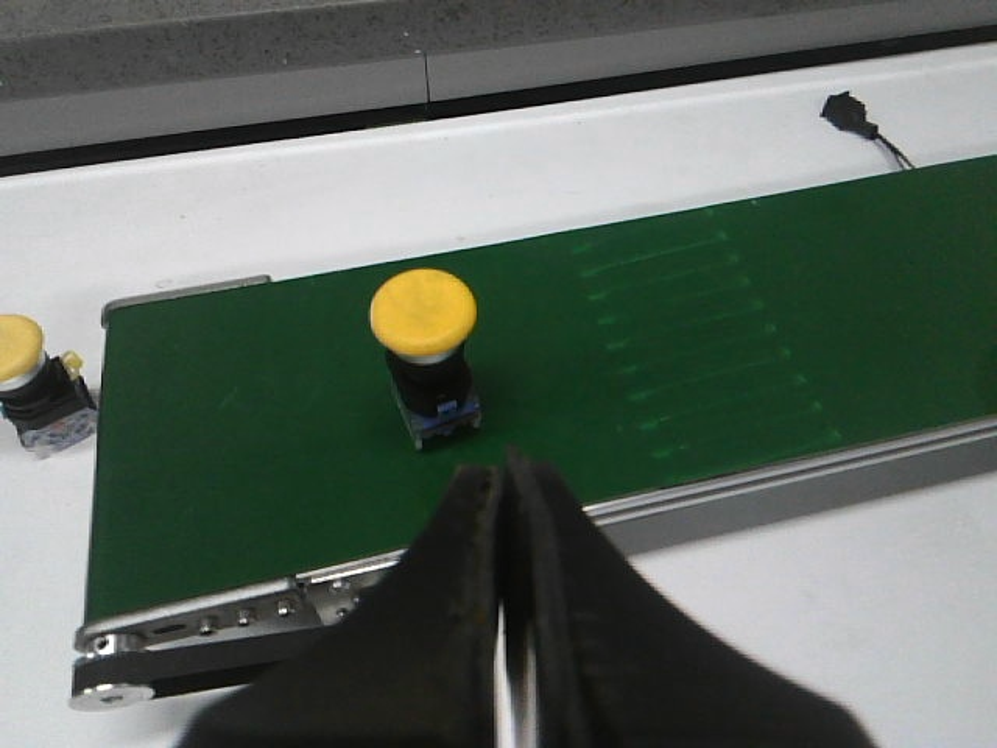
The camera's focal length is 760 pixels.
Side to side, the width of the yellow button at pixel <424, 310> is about 37 mm.
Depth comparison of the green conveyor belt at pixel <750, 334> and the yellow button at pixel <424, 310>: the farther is the green conveyor belt.
